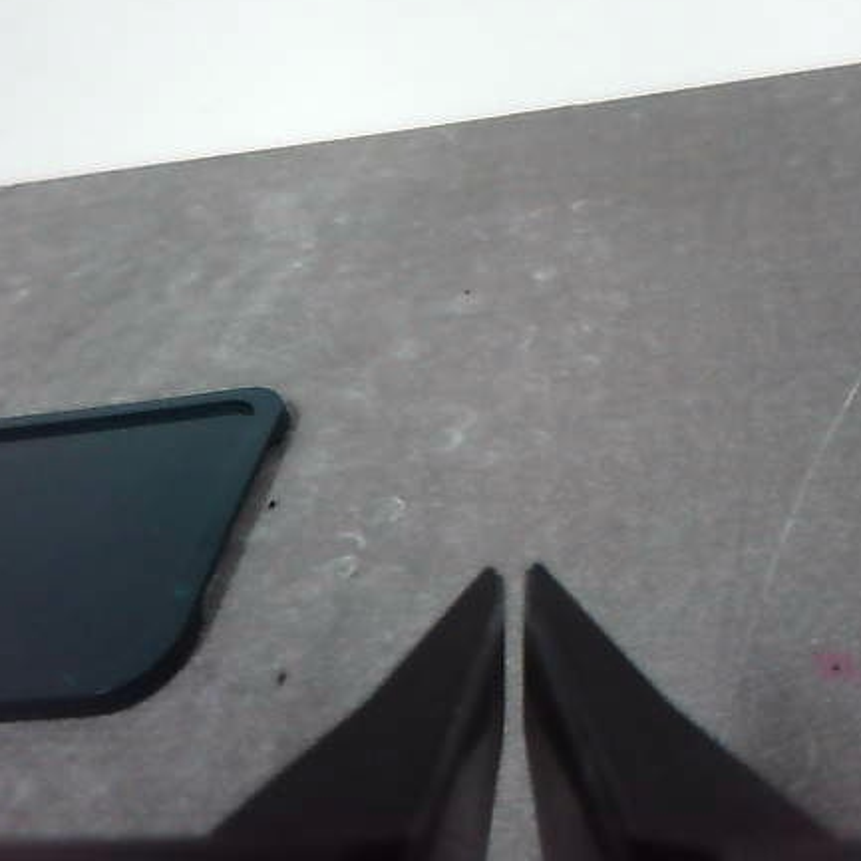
Query: Please tell me the depth of the dark tray near (38,551) as seen from the camera. (in centimeters)
Result: ~33 centimeters
Query: Where does the dark tray near (38,551) sit laterally compared with the fingertips (centimeters)?
Result: 17 centimeters left
